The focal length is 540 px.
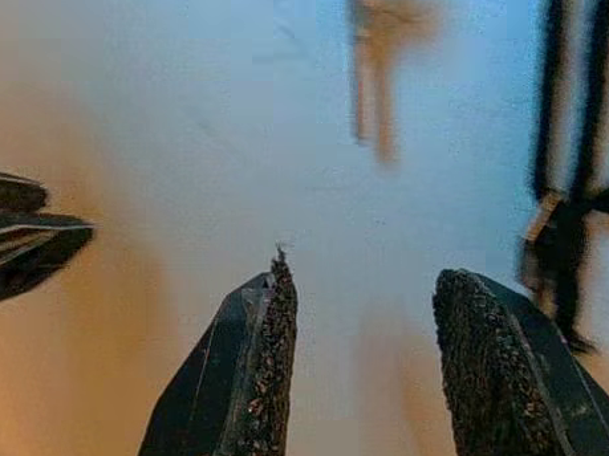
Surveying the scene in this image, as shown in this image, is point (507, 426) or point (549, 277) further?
point (549, 277)

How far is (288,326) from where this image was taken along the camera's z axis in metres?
0.099

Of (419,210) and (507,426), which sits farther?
(419,210)

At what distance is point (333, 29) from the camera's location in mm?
133

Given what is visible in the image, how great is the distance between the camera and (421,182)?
0.129 metres

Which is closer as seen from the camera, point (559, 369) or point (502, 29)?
point (559, 369)

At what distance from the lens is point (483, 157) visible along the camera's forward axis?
118 mm

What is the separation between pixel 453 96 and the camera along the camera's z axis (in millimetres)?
119

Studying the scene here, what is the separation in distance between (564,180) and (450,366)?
0.045 meters

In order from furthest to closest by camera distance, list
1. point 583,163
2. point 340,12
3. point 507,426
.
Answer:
point 340,12 → point 583,163 → point 507,426

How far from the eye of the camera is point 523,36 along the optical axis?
108 millimetres

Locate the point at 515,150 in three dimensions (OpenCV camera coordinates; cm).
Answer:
(4.5, -1.7, 11.4)

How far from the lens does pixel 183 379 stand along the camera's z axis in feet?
0.254

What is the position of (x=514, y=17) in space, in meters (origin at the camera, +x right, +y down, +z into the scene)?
(0.043, -0.043, 0.108)

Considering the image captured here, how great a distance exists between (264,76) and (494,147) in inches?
2.67

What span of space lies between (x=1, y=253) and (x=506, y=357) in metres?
0.151

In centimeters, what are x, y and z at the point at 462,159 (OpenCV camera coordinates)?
(3.6, -1.6, 12.2)

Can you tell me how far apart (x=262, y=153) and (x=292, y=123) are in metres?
0.015

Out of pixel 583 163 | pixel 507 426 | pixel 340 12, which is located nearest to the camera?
pixel 507 426

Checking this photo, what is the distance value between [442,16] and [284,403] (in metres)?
0.087

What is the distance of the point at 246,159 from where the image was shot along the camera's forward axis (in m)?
0.164

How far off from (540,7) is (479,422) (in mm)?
79

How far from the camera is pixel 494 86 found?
0.113m
